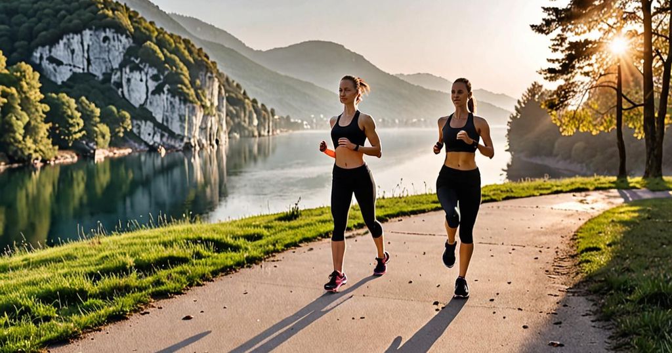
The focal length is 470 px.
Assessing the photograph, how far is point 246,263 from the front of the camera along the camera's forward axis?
24.9 feet

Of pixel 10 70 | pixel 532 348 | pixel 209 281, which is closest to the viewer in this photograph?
pixel 532 348

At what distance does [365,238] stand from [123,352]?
577 centimetres

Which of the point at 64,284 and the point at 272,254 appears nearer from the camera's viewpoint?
the point at 64,284

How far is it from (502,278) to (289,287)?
3.03m

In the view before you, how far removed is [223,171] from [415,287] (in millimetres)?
69546

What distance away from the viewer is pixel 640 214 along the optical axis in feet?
36.2

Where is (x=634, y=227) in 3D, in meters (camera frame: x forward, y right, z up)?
(9.49, 6.05, -1.03)

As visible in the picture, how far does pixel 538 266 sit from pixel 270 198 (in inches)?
1547

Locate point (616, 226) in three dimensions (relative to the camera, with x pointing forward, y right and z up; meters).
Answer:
(9.76, 5.85, -1.03)

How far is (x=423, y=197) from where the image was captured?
51.2ft

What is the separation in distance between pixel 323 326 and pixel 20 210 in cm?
4371

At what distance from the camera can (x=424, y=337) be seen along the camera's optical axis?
467 centimetres

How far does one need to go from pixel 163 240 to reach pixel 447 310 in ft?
19.2

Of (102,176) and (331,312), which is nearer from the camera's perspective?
(331,312)

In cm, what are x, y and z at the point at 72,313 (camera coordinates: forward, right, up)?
(535, -301, -157)

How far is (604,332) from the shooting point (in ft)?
15.3

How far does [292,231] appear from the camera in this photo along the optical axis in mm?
9953

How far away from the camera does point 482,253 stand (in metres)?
8.23

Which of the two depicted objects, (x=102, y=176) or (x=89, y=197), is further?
(x=102, y=176)

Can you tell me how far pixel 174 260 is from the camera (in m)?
7.59

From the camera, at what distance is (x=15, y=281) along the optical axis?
22.1 feet

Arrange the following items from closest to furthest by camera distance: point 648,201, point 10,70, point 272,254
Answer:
point 272,254
point 648,201
point 10,70
